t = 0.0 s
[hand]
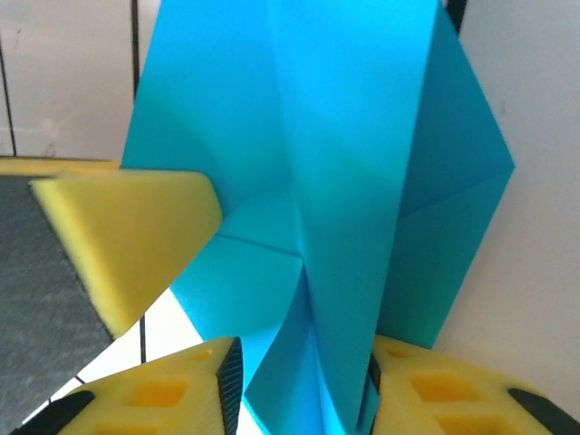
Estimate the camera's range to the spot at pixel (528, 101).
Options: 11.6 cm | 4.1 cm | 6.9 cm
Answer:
6.9 cm
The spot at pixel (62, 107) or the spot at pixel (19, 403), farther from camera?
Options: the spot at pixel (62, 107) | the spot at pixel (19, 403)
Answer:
the spot at pixel (62, 107)
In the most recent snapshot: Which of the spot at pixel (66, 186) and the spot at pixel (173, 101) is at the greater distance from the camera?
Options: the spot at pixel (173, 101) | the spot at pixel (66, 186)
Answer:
the spot at pixel (173, 101)
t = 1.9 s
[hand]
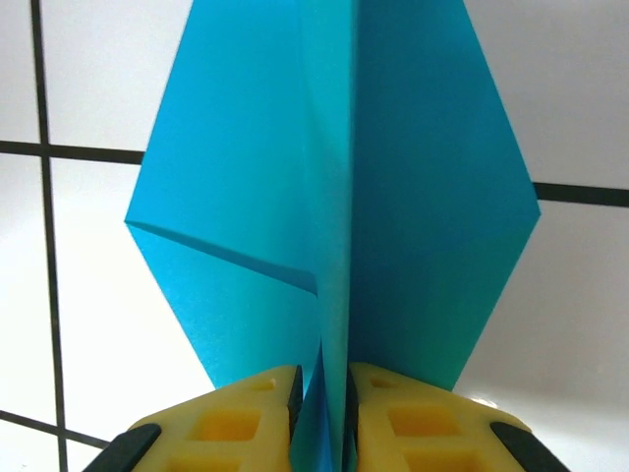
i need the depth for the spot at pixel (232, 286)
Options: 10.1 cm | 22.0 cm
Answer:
10.1 cm
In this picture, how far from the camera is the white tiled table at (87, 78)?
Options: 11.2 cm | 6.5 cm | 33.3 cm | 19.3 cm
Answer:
11.2 cm
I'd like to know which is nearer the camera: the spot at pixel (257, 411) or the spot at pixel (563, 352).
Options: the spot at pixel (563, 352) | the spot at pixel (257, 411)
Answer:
the spot at pixel (257, 411)
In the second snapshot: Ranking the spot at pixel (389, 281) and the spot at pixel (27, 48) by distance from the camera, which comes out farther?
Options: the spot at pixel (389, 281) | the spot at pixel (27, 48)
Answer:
the spot at pixel (27, 48)
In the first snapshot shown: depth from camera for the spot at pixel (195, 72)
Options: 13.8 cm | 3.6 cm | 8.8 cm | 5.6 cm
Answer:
8.8 cm
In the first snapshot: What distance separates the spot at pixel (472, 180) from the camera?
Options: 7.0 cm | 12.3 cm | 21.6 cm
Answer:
7.0 cm
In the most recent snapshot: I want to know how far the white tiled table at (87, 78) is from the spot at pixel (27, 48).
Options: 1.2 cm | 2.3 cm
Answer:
2.3 cm
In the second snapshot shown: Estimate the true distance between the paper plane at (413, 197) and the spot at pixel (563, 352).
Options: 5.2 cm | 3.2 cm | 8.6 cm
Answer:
5.2 cm
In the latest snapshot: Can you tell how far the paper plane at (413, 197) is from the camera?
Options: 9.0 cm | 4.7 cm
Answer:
9.0 cm
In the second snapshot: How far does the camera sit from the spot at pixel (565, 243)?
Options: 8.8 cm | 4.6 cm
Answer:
8.8 cm
